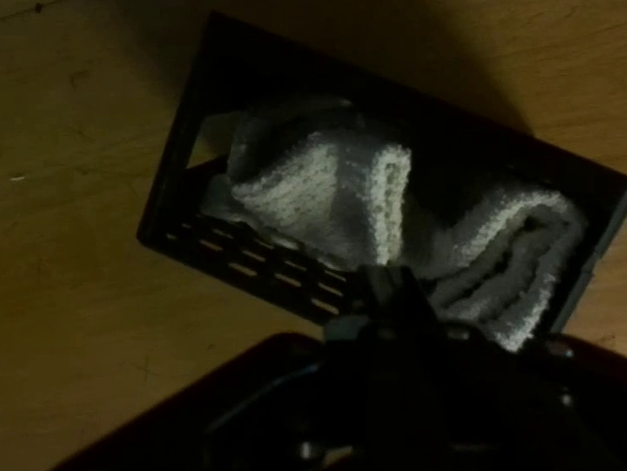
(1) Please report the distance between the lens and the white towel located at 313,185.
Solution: 21.6 centimetres
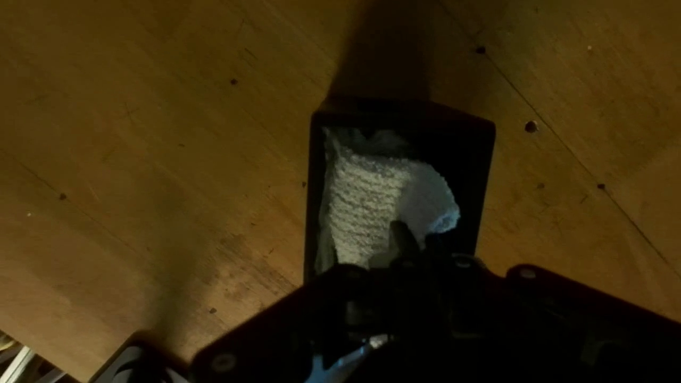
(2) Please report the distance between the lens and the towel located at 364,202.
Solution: 18.0 centimetres
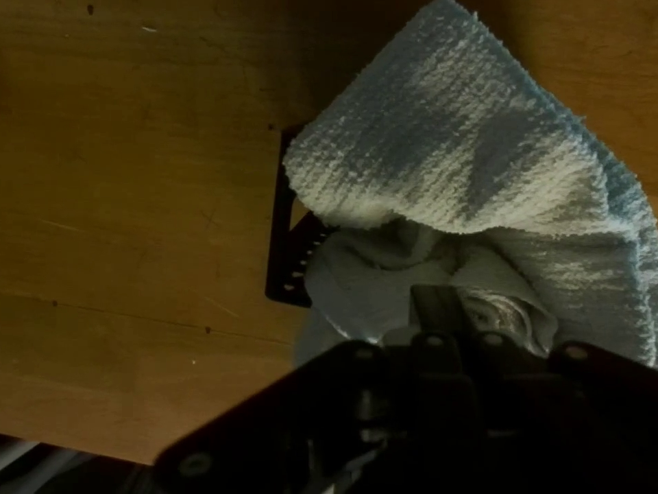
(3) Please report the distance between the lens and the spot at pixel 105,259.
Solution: 40.5 centimetres
